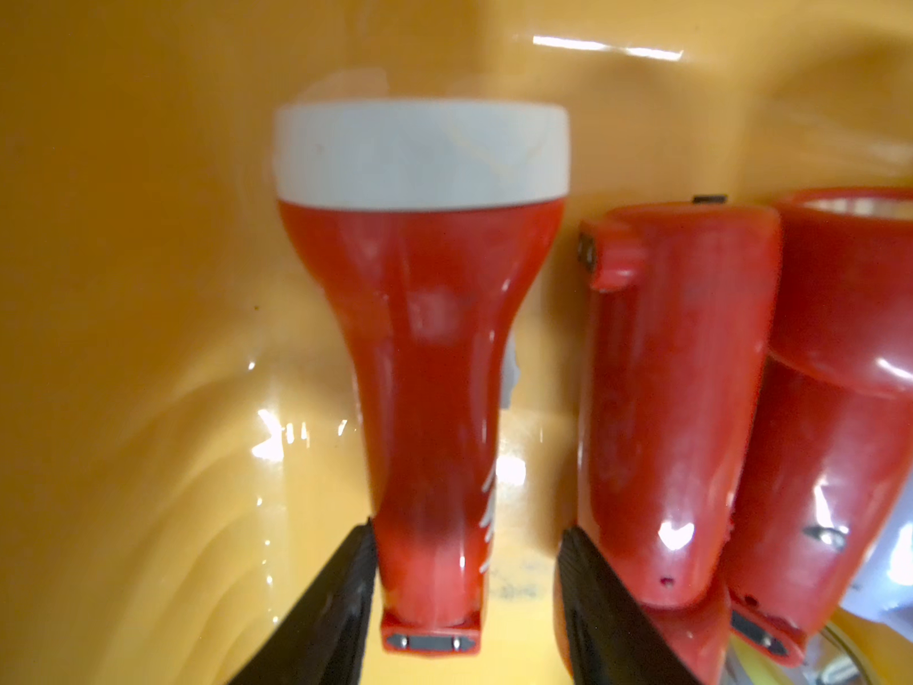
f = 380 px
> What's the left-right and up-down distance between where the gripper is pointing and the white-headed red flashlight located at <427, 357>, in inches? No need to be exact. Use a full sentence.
To point right at the white-headed red flashlight located at <427, 357>, I need to shift 0 inches left and 2 inches up.
